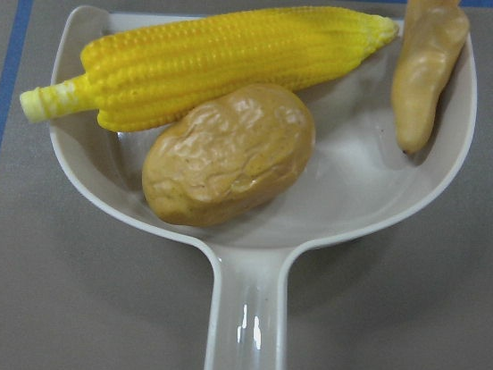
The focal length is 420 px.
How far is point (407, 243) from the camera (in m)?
0.240
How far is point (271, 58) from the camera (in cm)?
21.4
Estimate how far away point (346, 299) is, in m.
0.232
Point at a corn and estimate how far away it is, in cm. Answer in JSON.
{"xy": [148, 73], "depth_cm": 19.4}
